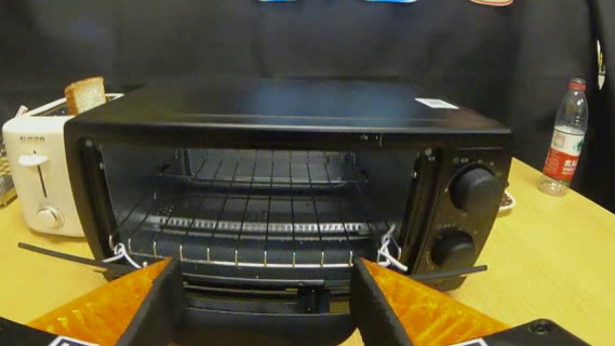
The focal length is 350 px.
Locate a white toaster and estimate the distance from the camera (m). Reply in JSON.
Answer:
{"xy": [39, 173], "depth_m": 0.300}

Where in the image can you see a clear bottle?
(565,138)

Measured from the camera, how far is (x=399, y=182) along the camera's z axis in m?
0.283

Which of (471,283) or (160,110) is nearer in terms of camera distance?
(160,110)

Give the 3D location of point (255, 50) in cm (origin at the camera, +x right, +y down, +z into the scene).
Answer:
(-10.4, -28.7, 67.9)

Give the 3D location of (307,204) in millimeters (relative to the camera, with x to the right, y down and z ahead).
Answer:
(0, 42, 399)

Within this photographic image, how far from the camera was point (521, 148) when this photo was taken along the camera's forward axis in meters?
0.846

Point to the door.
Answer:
[256,322]

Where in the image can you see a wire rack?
(251, 220)

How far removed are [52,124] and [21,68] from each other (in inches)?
21.60

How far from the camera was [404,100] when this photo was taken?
0.322 m

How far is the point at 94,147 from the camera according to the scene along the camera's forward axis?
224 millimetres

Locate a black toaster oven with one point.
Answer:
(284, 191)

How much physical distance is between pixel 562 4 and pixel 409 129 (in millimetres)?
918

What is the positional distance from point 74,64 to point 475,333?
84.0 cm

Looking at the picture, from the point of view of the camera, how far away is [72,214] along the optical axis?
324 mm

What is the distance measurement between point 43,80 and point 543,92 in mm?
1252

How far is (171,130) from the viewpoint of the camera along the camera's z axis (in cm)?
21.7

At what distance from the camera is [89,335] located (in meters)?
0.080

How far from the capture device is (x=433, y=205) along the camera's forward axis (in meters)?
0.249

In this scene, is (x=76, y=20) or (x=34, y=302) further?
(x=76, y=20)

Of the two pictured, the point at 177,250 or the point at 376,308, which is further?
the point at 177,250
